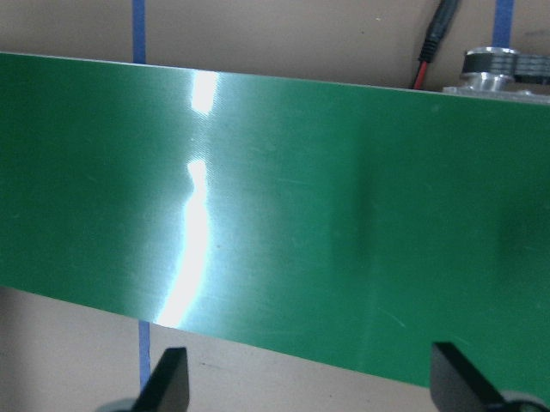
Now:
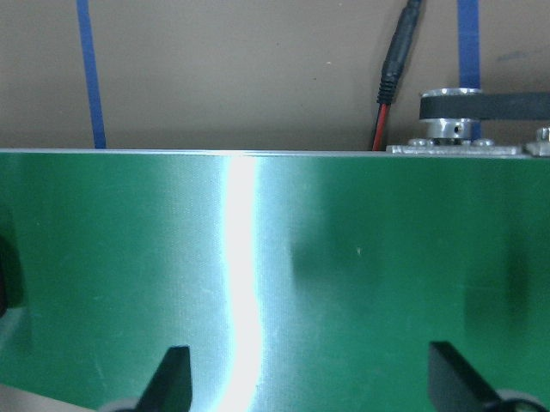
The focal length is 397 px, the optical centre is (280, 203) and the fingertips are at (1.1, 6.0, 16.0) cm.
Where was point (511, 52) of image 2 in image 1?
[537, 30]
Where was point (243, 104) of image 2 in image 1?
[292, 47]
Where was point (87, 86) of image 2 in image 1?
[132, 12]
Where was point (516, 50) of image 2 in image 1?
[541, 28]
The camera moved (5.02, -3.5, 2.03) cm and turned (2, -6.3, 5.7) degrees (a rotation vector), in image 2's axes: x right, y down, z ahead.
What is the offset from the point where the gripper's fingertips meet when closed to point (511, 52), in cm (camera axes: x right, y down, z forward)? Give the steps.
Match in image 1: (537, 30)
Lens distortion: small
Corrected for the turn = (537, 30) rotated by (-2, 6.3, -5.7) degrees = (579, 5)
Disparity in x = 579 − 511 = 68 px
Pixels from centre = 579 − 280 = 299 px
Depth = (focal length × move right − pixels from centre × move ahead) ÷ disparity = (397 × 5.02 − 299 × 2.03) ÷ 68 = (1992.94 − 606.97) ÷ 68 = 1385.97 ÷ 68 = 20.4 cm
Right of the camera = (x − centre x) × depth ÷ focal length = (511 − 280) × 20.4 ÷ 397 = 11.9 cm
Down from the camera = (y − centre y) × depth ÷ focal length = (52 − 203) × 20.4 ÷ 397 = -7.8 cm
From the fingertips = (right, down, depth) − fingertips = (11.9, -7.8, 20.4) − (1.1, 6.0, 16.0) = (10.8, -13.8, 4.4) cm
If I closed now, would that point be between the fingertips? no
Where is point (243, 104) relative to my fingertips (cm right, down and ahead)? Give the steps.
Match in image 1: (292, 47)
Lens distortion: small
Corrected for the turn = (292, 47) rotated by (-2, 6.3, -5.7) degrees = (321, 59)
Disparity in x = 321 − 243 = 78 px
Pixels from centre = 321 − 280 = 41 px
Depth = (focal length × move right − pixels from centre × move ahead) ÷ disparity = (397 × 5.02 − 41 × 2.03) ÷ 78 = (1992.94 − 83.23) ÷ 78 = 1909.71 ÷ 78 = 24.5 cm
Right of the camera = (x − centre x) × depth ÷ focal length = (243 − 280) × 24.5 ÷ 397 = -2.3 cm
Down from the camera = (y − centre y) × depth ÷ focal length = (104 − 203) × 24.5 ÷ 397 = -6.1 cm
From the fingertips = (right, down, depth) − fingertips = (-2.3, -6.1, 24.5) − (1.1, 6.0, 16.0) = (-3.4, -12.1, 8.5) cm
If I closed now, would that point be between the fingertips? no
